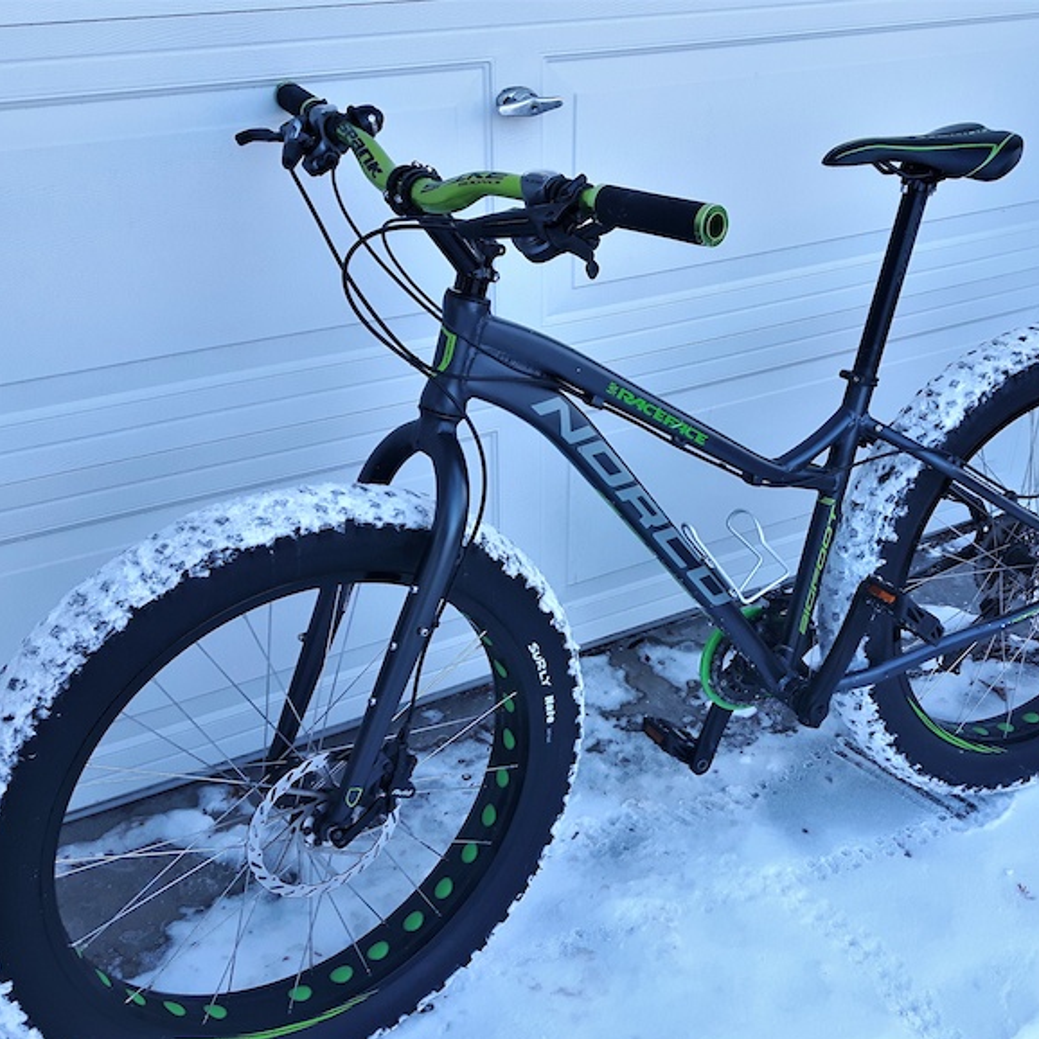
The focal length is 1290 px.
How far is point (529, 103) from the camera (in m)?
1.694
